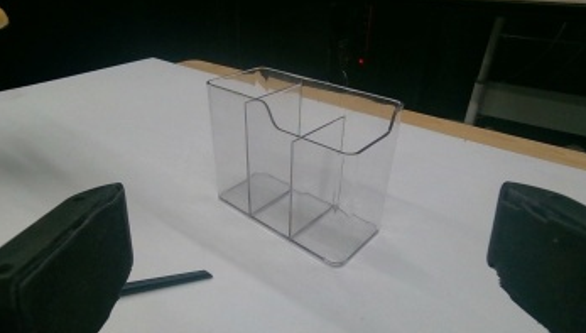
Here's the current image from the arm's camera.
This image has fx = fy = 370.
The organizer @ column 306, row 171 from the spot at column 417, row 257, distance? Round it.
10 cm
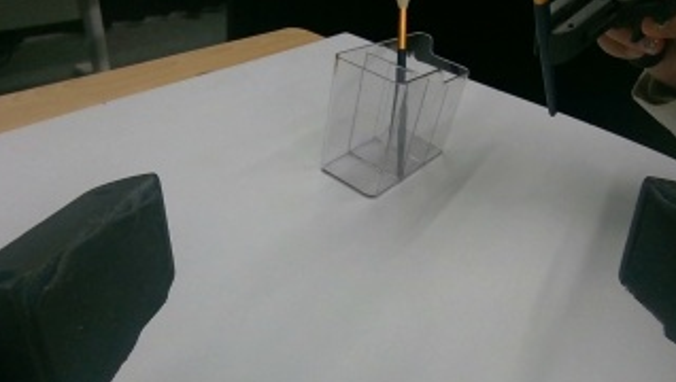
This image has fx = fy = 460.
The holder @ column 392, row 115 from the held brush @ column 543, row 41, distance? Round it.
11 cm
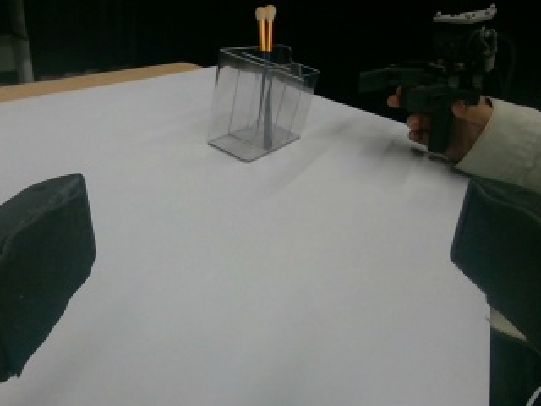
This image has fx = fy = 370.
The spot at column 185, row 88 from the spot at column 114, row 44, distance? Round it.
246 cm
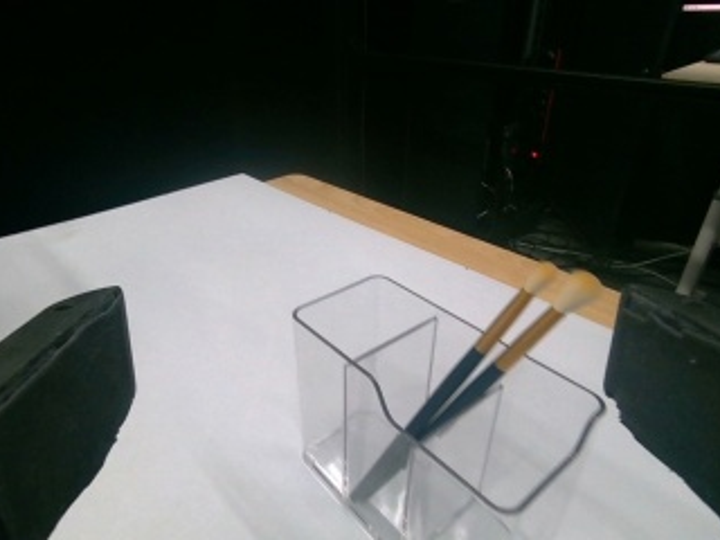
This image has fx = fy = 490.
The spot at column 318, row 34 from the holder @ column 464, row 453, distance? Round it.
144 cm
